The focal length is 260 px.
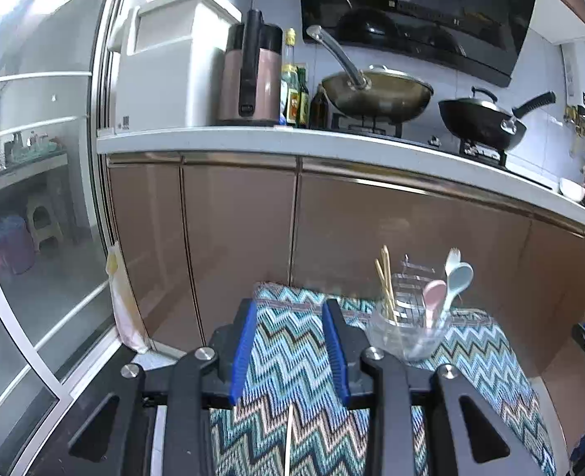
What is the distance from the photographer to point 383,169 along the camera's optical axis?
0.429 m

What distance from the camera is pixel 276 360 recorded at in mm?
378

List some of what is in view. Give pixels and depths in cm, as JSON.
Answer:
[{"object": "cloth", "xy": [479, 357], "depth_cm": 36.5}]

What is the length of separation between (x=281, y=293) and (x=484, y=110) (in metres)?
0.717

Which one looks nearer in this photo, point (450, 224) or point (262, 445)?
point (262, 445)

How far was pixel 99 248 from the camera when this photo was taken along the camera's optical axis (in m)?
0.792

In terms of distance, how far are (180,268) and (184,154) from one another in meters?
0.294

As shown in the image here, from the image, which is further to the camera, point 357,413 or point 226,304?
point 226,304

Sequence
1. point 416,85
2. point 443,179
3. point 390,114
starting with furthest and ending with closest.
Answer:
point 390,114
point 416,85
point 443,179

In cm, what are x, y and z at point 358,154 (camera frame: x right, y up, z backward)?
(11.7, 14.8, -42.2)

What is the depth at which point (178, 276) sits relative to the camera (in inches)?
24.82

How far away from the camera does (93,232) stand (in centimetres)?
75.2

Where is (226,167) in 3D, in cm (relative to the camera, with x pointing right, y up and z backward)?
(-13.2, 14.2, -48.5)

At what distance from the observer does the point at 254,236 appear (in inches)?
21.20

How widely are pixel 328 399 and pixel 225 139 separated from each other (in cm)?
48.3

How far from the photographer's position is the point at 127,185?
0.544m

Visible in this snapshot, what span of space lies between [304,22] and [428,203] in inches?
31.30

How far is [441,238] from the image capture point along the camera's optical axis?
461 mm
